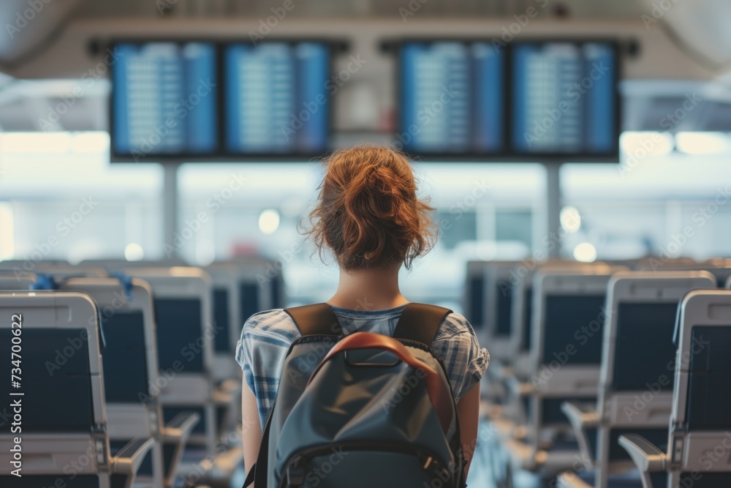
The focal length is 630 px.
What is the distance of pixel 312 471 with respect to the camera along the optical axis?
1013 mm

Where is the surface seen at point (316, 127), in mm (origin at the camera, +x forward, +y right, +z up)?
(4484, -351, 827)

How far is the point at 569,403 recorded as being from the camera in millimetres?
2459

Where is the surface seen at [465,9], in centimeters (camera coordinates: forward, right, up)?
(512, 81, 190)

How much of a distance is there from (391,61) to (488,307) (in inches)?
87.8

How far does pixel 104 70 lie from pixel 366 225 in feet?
13.6

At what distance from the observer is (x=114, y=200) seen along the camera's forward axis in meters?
6.01

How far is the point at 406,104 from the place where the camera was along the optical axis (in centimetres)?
451

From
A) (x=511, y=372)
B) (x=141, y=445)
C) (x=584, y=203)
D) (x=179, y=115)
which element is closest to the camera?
(x=141, y=445)

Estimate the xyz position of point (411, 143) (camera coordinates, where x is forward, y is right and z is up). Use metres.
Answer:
(4.51, 0.33, 0.72)

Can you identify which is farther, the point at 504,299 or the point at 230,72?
the point at 230,72

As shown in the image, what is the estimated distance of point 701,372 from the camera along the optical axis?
1657 mm

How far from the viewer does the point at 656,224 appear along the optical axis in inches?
255

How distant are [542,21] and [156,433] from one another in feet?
12.8

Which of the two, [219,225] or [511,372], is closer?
[511,372]

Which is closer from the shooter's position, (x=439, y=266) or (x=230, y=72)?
(x=230, y=72)

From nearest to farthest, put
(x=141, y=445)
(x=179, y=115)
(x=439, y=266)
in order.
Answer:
(x=141, y=445), (x=179, y=115), (x=439, y=266)

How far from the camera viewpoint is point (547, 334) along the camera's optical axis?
2.69 metres

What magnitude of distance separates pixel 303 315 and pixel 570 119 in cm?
385

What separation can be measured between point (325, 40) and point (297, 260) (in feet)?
5.74

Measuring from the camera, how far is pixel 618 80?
452cm

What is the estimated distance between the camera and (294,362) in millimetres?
1064

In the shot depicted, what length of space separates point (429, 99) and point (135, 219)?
316cm
